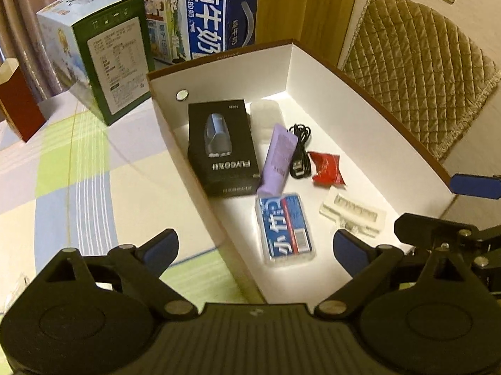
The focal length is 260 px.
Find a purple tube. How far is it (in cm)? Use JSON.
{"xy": [283, 141], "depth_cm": 37.0}
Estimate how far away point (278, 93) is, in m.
0.477
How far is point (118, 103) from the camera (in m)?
0.402
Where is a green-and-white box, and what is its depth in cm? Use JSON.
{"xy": [93, 31], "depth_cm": 28.3}
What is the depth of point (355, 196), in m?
0.359
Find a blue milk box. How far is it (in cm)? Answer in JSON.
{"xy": [201, 6], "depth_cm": 37.4}
